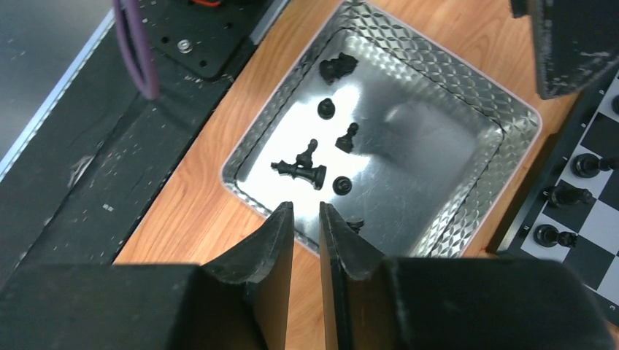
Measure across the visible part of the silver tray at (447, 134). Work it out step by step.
Actual size ≈ 18.3 cm
Opposite edges: (314, 250), (449, 53)
Size in the image = √((449 - 314)² + (250 - 53)²) = 239 px
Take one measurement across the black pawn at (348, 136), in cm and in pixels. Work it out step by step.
Actual size ≈ 2.5 cm
Opposite edges: (342, 149), (355, 123)
Size in the image = √((355 - 342)² + (149 - 123)²) = 29 px
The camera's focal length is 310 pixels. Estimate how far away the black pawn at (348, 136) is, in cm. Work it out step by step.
Depth = focal length × actual size / size in the image = 310 × 2.5 / 29 = 26.7 cm
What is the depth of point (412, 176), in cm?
26.3
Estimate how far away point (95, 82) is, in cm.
27.3
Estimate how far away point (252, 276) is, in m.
0.062
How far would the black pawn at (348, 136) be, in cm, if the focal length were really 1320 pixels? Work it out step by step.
Depth = focal length × actual size / size in the image = 1320 × 2.5 / 29 = 113.8 cm
